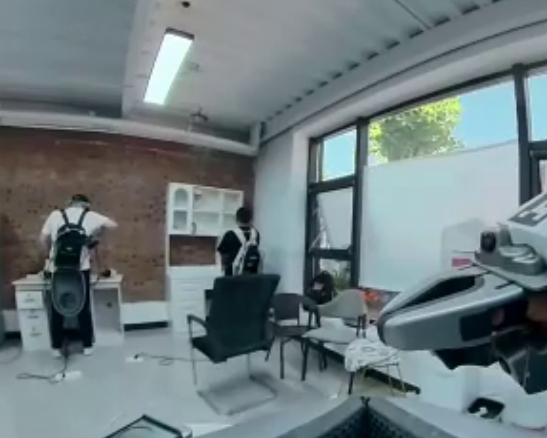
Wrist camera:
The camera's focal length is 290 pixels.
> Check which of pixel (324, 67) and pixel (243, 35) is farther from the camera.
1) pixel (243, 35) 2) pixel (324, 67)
2)
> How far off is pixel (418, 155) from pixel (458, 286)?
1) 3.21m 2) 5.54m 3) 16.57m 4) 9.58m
1)
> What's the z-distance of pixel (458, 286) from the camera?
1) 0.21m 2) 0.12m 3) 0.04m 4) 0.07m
1)
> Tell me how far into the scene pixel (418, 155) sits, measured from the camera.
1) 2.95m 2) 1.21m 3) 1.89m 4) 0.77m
1)
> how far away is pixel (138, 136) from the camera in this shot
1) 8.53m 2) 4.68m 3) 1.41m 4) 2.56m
2)
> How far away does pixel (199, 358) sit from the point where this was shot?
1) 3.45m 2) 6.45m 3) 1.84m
1)
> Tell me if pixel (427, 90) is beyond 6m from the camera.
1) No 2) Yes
1)
